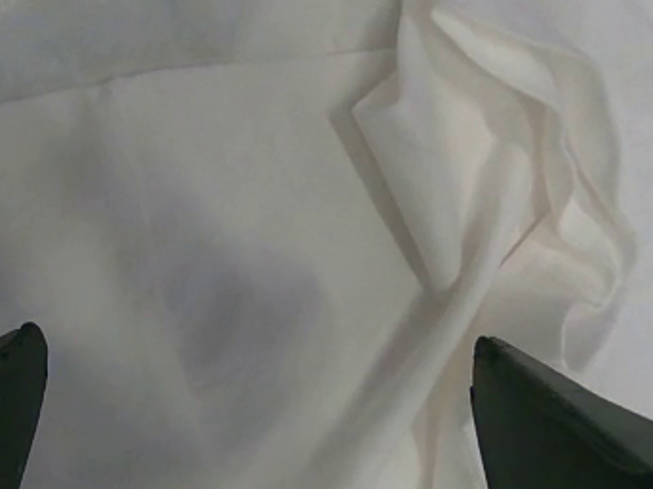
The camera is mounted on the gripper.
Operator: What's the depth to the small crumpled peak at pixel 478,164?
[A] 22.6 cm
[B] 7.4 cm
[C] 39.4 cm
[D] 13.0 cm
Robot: A
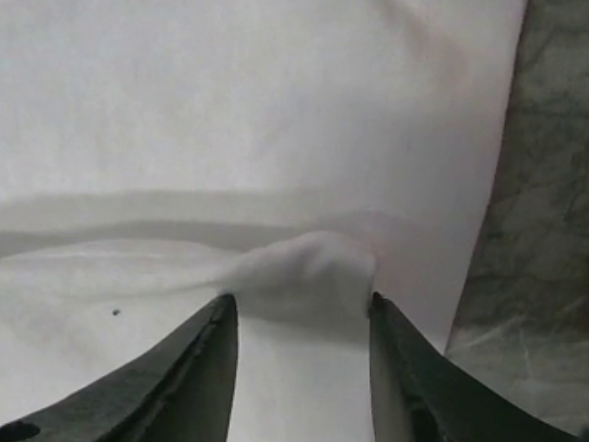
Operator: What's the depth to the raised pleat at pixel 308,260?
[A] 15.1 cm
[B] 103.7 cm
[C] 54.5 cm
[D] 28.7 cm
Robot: A
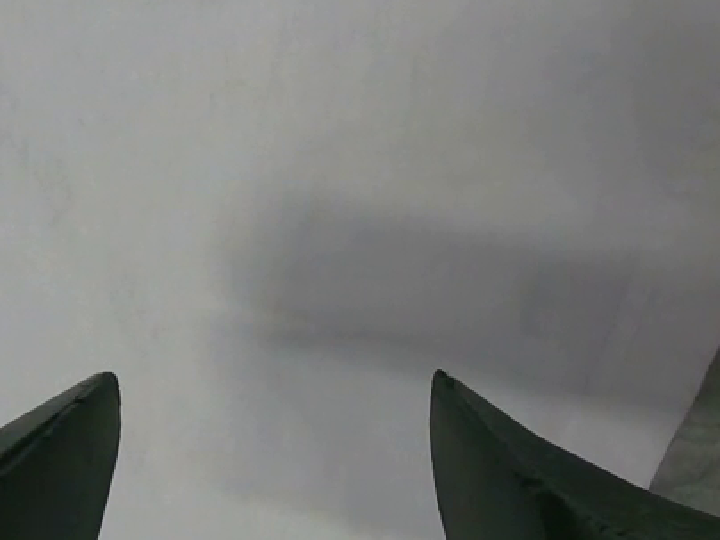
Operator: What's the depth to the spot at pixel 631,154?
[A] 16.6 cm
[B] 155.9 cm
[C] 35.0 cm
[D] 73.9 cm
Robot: A
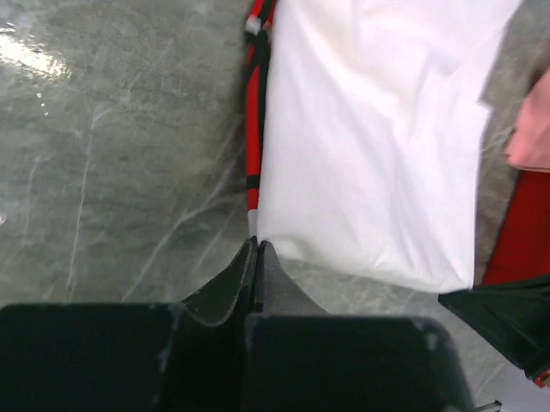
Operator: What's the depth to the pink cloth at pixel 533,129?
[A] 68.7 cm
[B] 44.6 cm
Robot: B
